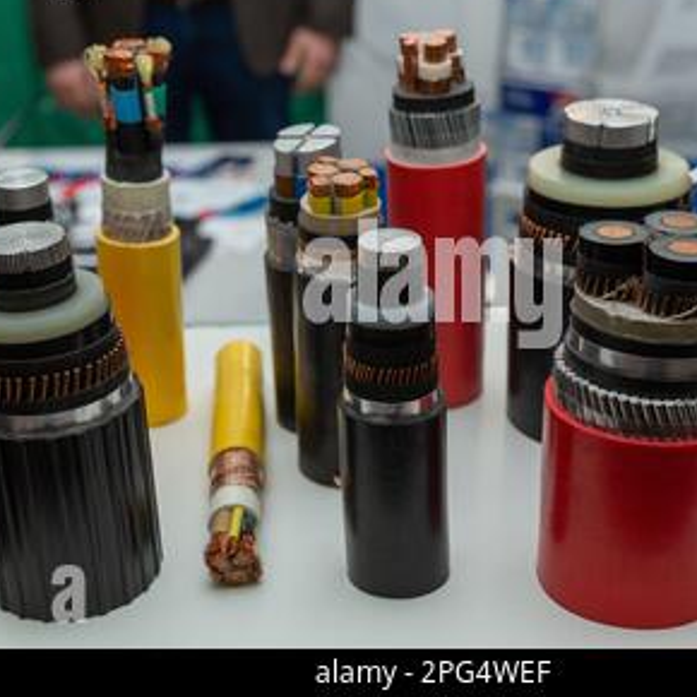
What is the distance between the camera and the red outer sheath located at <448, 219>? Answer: 113.9 cm.
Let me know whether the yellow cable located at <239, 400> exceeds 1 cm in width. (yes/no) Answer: Yes.
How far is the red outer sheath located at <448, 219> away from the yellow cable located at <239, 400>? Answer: 14.7 cm.
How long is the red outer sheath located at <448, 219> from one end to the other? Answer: 12.7 cm.
